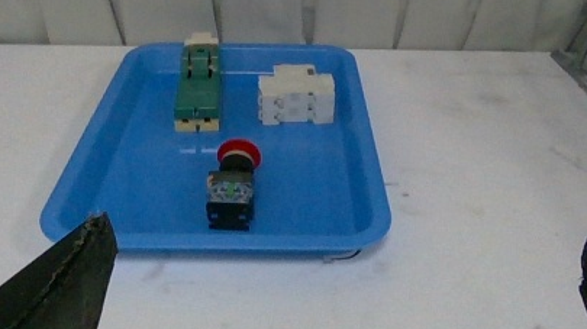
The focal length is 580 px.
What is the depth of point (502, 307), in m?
0.406
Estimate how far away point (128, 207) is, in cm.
48.6
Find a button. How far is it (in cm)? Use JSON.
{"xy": [232, 187], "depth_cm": 46.6}
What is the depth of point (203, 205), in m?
0.492
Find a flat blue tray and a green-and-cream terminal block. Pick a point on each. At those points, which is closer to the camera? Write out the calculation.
Flat blue tray: pixel (129, 181), depth ≈ 51.4 cm
Green-and-cream terminal block: pixel (197, 86), depth ≈ 60.6 cm
Compare the depths: 51.4 < 60.6
Closer: flat blue tray
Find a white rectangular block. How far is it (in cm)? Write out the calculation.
Location: (297, 97)
Edges: (258, 94), (335, 94)
Size in pixels = 335 − 258 = 77 px
Physical size ≈ 7.7 cm
Depth = focal length × physical size ÷ size in pixels = 580 × 7.7 ÷ 77 = 58.0 cm
